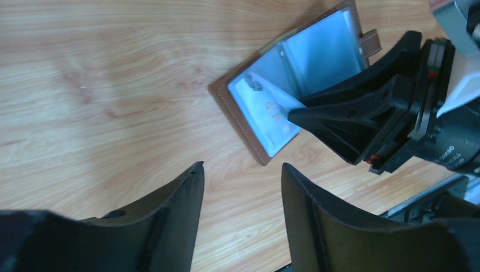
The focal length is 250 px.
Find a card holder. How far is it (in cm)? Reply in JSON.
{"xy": [279, 76], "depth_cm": 23.5}
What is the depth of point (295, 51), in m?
0.232
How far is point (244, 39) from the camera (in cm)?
22.1
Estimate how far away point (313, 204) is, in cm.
8.5
